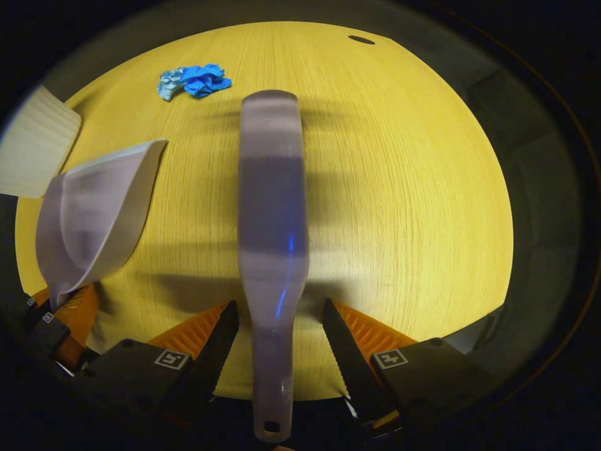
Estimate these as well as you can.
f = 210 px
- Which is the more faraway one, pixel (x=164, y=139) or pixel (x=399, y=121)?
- pixel (x=399, y=121)
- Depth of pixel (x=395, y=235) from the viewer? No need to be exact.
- around 151 millimeters
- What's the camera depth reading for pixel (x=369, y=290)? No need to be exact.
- around 145 millimeters
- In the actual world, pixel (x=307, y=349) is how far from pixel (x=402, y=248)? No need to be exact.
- around 123 millimeters
